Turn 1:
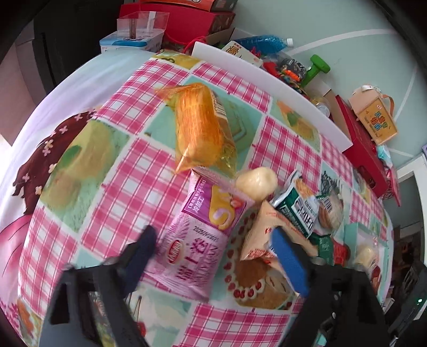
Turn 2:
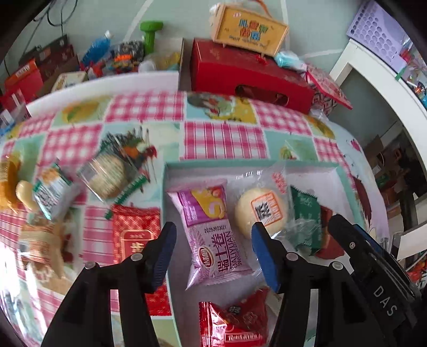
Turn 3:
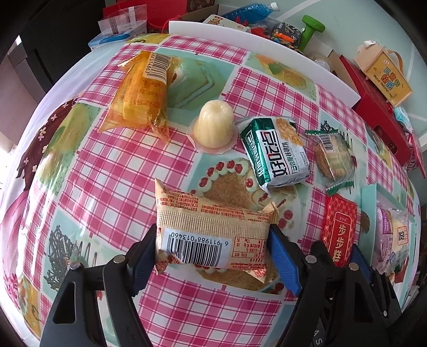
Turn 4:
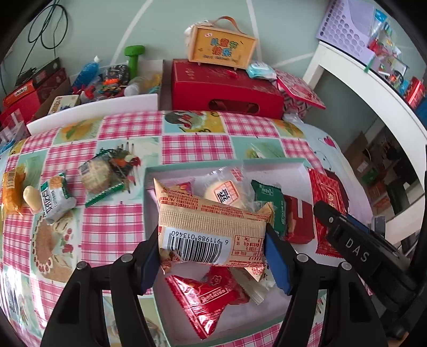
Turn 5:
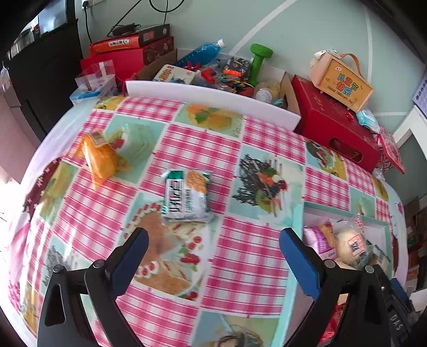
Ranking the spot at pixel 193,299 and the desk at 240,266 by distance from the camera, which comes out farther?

I think the desk at 240,266.

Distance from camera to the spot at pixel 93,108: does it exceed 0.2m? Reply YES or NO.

YES

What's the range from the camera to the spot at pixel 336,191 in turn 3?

Approximately 0.147m.

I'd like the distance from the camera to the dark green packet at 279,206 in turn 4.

0.213m or so.

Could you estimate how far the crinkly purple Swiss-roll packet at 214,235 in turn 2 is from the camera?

0.134m, roughly.

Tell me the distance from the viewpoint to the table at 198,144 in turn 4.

0.281m.

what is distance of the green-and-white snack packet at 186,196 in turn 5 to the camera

0.192m from the camera.

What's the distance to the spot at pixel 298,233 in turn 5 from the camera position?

Roughly 0.188m from the viewpoint.

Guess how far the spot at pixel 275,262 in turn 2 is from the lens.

Around 0.071m.

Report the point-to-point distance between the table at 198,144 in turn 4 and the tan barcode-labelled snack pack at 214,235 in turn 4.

Roughly 0.213m.

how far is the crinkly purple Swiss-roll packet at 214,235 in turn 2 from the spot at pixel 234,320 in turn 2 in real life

Around 0.077m.

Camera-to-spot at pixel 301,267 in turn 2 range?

That's 0.065m.

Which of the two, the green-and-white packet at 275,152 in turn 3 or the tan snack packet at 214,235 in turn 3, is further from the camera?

Looks like the green-and-white packet.

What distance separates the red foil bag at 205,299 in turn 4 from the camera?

That's 0.118m.

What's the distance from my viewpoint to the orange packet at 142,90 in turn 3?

I'd say 0.107m.

